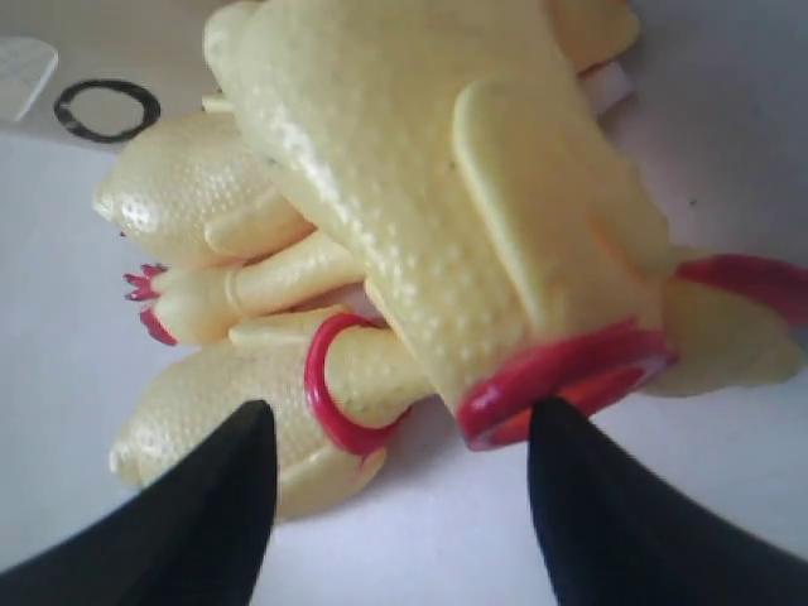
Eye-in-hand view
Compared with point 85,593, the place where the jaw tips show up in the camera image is higher.
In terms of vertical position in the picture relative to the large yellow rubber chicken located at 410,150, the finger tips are further down.
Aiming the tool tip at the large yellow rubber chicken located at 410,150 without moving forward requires 0.00m to the right and 0.05m up.
